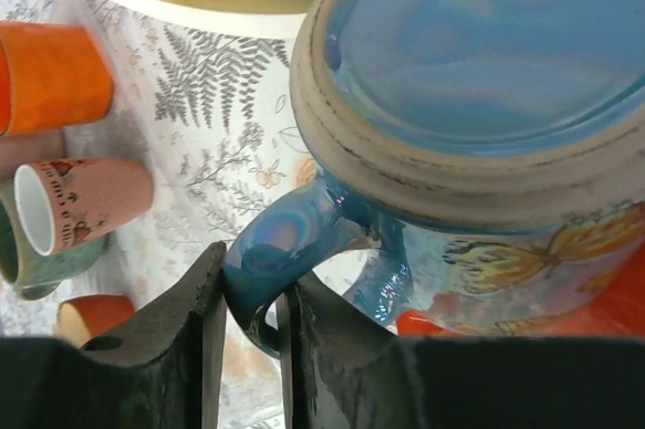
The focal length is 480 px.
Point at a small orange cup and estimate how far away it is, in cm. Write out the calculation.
Pixel: (43, 85)
Endpoints: (36, 23), (47, 129)
Span in the image = √((47 − 36)² + (129 − 23)²) = 107 px
Physical span ≈ 8.1 cm
Distance from the camera = focal length × physical span ÷ span in the image = 480 × 8.1 ÷ 107 = 36.3 cm
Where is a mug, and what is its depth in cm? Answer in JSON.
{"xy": [506, 66], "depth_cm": 9.4}
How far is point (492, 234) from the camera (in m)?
0.093
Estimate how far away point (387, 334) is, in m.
0.074
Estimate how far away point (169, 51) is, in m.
0.345
